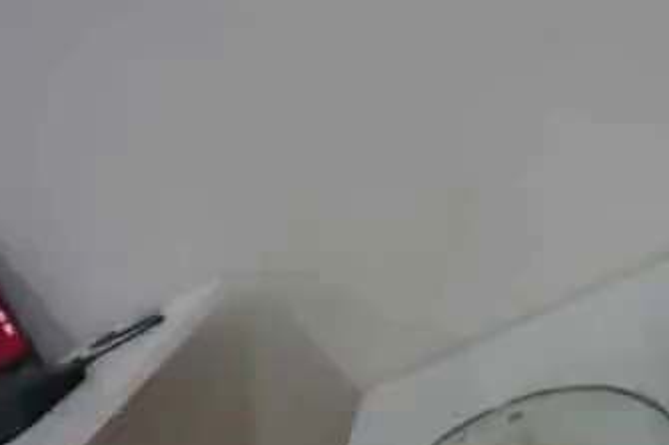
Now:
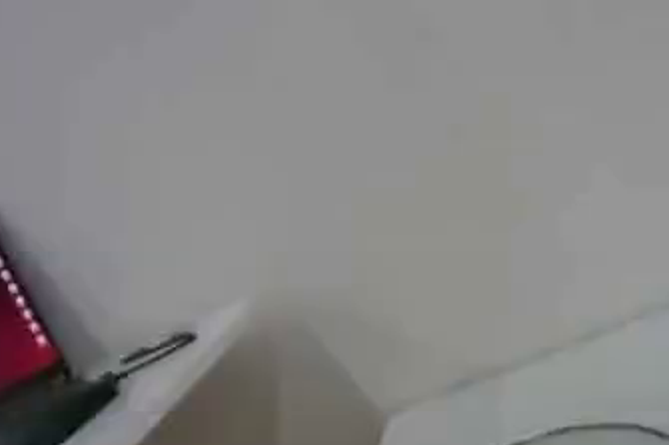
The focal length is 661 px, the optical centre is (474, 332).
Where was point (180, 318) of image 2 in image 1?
[149, 299]
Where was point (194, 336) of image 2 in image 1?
[162, 317]
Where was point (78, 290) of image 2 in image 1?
[44, 277]
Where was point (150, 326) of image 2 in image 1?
[119, 309]
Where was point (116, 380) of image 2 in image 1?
[84, 364]
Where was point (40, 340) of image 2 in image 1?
[8, 329]
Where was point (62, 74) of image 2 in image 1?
[12, 56]
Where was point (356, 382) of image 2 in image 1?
[330, 359]
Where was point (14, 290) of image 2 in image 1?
out of view
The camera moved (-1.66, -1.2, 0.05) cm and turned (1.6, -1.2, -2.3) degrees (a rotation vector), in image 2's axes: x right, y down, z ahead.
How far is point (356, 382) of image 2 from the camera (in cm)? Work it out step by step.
Same point in image 1: (330, 359)
Lens distortion: small
Without the rotation = (330, 359) rotated by (-1.6, 1.2, 2.3) degrees = (343, 372)
Disparity in x = 343 - 356 = -13 px
Pixels from centre = 343 - 474 = -131 px
Depth = (focal length * move right - pixels from centre * move ahead) / disparity = (661 * (-1.66) - (-131) * 0.05) / (-13) = (-1097.26 - (-6.55)) / (-13) = -1090.71 / (-13) = 83.9 cm
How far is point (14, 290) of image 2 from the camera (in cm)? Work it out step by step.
Same point in image 1: out of view, so can't triangulate
Depth: about 77.7 cm
